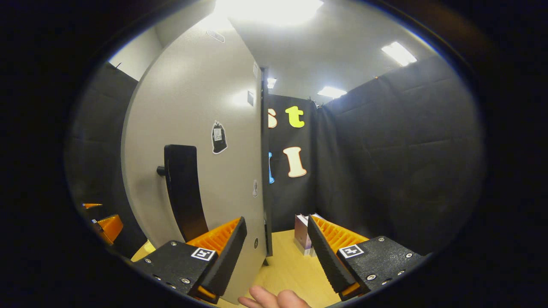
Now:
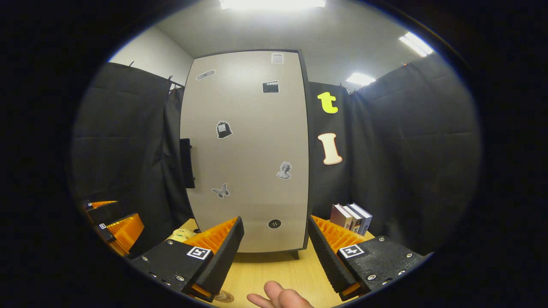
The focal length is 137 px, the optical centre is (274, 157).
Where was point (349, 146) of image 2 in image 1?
[313, 159]
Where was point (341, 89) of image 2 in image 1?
[310, 103]
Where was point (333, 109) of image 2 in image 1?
[300, 123]
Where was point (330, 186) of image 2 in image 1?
[294, 198]
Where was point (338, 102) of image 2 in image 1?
[305, 116]
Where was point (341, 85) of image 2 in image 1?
[310, 99]
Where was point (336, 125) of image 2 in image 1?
[301, 139]
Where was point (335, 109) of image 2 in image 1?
[302, 123]
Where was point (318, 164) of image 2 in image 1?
[282, 177]
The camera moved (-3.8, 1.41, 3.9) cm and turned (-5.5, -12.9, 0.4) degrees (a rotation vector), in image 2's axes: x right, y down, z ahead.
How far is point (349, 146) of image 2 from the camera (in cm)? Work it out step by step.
Match in image 1: (313, 159)
Lens distortion: too large to triangulate
Depth ≈ 117.2 cm
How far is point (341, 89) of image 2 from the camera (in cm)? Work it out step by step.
Match in image 1: (310, 103)
Lens distortion: too large to triangulate
Depth ≈ 134.3 cm
